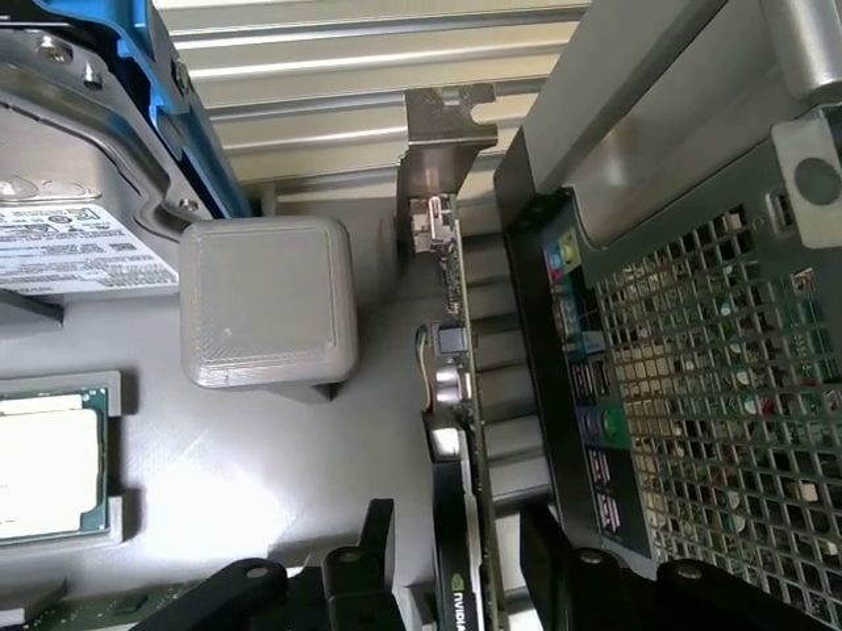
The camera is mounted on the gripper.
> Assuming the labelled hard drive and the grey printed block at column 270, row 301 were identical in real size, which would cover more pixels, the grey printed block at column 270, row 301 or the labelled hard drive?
The grey printed block.
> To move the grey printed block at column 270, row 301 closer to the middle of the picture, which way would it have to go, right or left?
Right.
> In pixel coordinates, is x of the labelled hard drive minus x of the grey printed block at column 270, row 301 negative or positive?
Negative.
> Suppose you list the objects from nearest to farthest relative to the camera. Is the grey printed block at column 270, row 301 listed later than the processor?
No.
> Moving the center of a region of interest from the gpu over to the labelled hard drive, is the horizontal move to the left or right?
Left.
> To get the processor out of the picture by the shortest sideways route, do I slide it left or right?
Left.
